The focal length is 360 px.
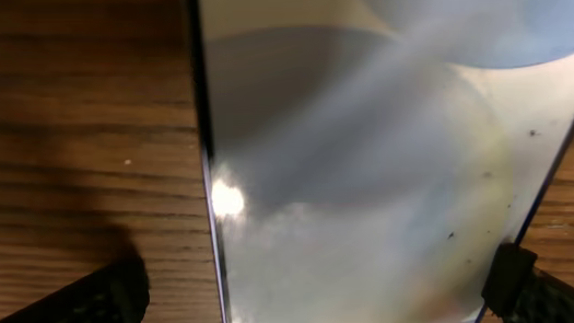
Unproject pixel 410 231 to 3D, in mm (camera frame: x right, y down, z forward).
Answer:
(33, 19, 93)

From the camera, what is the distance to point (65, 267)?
9.5cm

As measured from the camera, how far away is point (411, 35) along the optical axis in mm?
64

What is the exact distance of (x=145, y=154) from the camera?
77mm

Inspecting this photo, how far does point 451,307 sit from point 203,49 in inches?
4.25

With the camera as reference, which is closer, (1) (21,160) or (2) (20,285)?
(1) (21,160)

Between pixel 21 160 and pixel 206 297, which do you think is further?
pixel 206 297

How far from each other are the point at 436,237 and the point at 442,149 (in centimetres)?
2.9

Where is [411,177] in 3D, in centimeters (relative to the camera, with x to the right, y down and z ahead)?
(3.0, 0.4, 8.3)

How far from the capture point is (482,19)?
63 mm

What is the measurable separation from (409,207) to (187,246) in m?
0.06

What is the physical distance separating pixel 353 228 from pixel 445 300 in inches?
1.88

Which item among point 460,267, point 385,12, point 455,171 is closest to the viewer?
point 385,12

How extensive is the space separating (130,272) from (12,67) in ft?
0.17

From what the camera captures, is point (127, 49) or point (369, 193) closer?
point (127, 49)

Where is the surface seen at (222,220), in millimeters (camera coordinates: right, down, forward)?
(-16, 14, 88)

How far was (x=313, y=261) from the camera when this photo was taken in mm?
97

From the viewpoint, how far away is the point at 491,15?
0.06m

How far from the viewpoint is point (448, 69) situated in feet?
0.22

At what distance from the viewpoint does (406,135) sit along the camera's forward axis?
0.250 feet

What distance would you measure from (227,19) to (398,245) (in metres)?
0.07

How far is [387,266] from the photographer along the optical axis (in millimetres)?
100

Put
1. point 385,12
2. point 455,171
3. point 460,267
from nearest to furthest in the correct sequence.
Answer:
point 385,12 < point 455,171 < point 460,267
